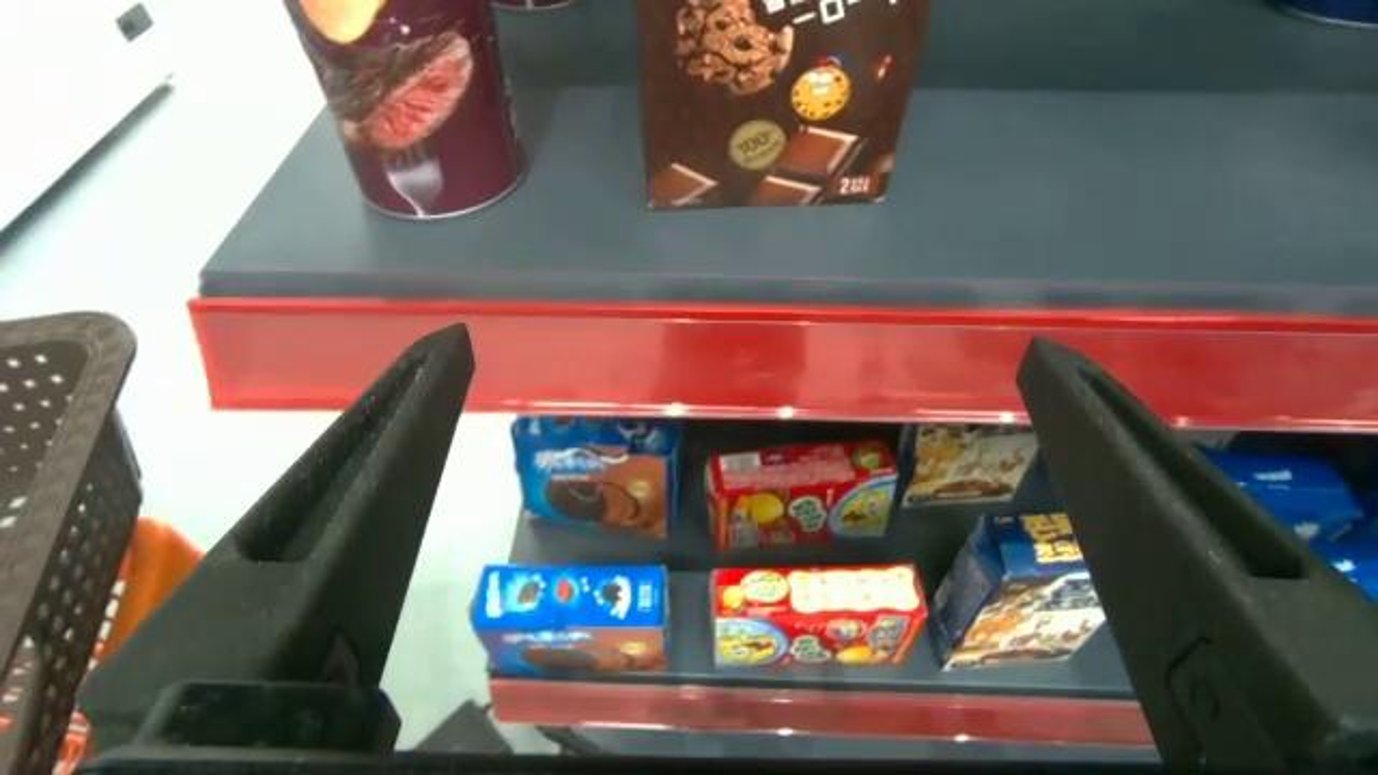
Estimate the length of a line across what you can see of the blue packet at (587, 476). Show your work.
Physical size ≈ 13.1 cm
Endpoints: (520, 474), (675, 479)
Size in pixels = sqrt((675 - 520)^2 + (479 - 474)^2) = 155 px
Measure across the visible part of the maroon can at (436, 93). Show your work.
Physical size ≈ 5.5 cm
Endpoints: (335, 115), (502, 79)
Size in pixels = sqrt((502 - 335)^2 + (115 - 79)^2) = 171 px
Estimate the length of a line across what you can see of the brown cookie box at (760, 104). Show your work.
Physical size ≈ 8.6 cm
Endpoints: (642, 104), (905, 104)
Size in pixels = 905 - 642 = 263 px
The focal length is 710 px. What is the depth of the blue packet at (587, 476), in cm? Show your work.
Depth = focal length * physical size / size in pixels = 710 * 13.1 / 155 = 60.0 cm
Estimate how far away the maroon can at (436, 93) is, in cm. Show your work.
Depth = focal length * physical size / size in pixels = 710 * 5.5 / 171 = 22.8 cm
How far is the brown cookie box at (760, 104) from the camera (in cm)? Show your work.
Depth = focal length * physical size / size in pixels = 710 * 8.6 / 263 = 23.2 cm
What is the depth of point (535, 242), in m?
0.244
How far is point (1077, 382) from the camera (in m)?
0.112
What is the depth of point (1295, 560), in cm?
8.0
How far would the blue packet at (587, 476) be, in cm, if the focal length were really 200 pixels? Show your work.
Depth = focal length * physical size / size in pixels = 200 * 13.1 / 155 = 16.9 cm
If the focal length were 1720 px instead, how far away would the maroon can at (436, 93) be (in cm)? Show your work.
Depth = focal length * physical size / size in pixels = 1720 * 5.5 / 171 = 55.3 cm
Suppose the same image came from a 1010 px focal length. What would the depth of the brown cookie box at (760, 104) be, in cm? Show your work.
Depth = focal length * physical size / size in pixels = 1010 * 8.6 / 263 = 33.0 cm
